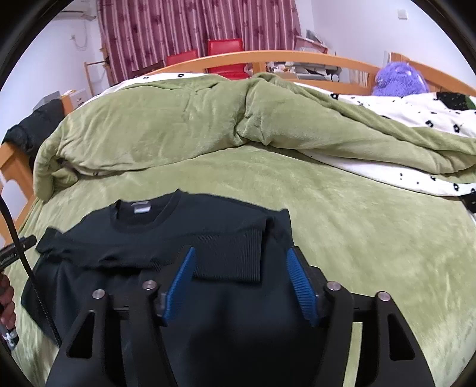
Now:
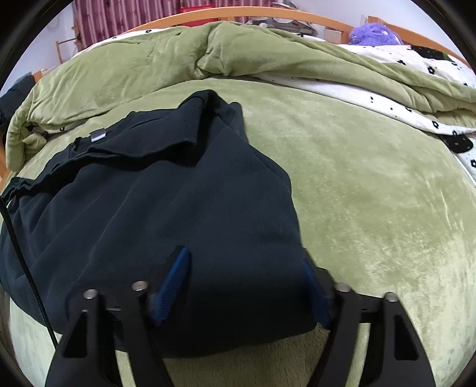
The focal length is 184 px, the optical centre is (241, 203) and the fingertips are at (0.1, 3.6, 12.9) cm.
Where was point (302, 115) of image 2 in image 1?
[340, 214]
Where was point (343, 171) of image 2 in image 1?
[367, 281]
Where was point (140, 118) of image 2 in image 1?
[187, 201]
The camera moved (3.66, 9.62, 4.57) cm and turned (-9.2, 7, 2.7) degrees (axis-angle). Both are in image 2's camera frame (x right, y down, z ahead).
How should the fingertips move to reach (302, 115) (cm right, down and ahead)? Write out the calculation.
In image 1: (340, 214)
Lens distortion: too large to triangulate
Estimated depth ≈ 24.0 cm
Right of the camera ≈ 9.0 cm
Down from the camera ≈ -13.1 cm
From the fingertips = (right, down, depth) − fingertips = (9.0, -13.1, 24.0) − (0.1, 3.6, 12.9) = (8.9, -16.7, 11.1) cm
Between the fingers? no
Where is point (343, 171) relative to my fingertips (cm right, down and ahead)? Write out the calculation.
In image 1: (367, 281)
Lens distortion: too large to triangulate
Estimated depth ≈ 17.0 cm
Right of the camera ≈ 10.7 cm
Down from the camera ≈ -3.3 cm
From the fingertips = (right, down, depth) − fingertips = (10.7, -3.3, 17.0) − (0.1, 3.6, 12.9) = (10.6, -6.9, 4.1) cm
Between the fingers? no
